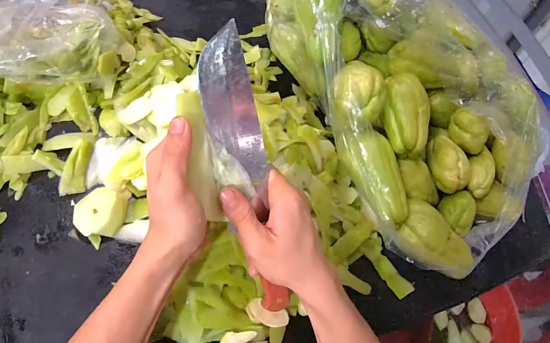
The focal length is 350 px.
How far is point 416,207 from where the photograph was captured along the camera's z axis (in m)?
0.46

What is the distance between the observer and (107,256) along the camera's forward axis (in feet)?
1.16

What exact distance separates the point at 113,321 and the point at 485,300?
1133mm

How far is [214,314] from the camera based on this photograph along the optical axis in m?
0.34

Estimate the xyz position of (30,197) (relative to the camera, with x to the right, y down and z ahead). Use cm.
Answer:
(-30.1, 2.9, 35.1)

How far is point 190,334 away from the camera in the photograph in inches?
12.92

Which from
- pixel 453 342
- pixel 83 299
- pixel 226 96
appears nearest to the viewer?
pixel 226 96

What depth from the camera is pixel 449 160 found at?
484 mm

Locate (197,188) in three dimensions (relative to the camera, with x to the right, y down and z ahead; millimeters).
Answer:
(-62, 14, 271)

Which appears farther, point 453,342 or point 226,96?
point 453,342

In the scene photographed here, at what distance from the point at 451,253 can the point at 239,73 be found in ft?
1.26

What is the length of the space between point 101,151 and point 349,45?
0.39 metres

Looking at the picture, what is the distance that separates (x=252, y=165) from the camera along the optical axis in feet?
0.99

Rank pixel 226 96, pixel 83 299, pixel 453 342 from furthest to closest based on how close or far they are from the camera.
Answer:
pixel 453 342
pixel 83 299
pixel 226 96

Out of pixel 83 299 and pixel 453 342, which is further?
pixel 453 342

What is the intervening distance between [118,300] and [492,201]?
24.00 inches

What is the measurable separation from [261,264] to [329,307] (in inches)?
3.29

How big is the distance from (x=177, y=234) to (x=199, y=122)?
91 millimetres

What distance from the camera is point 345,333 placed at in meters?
0.32

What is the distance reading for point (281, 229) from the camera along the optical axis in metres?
0.29

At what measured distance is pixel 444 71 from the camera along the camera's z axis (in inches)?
19.96

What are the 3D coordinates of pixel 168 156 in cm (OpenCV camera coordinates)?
(-7.9, -1.2, 24.9)
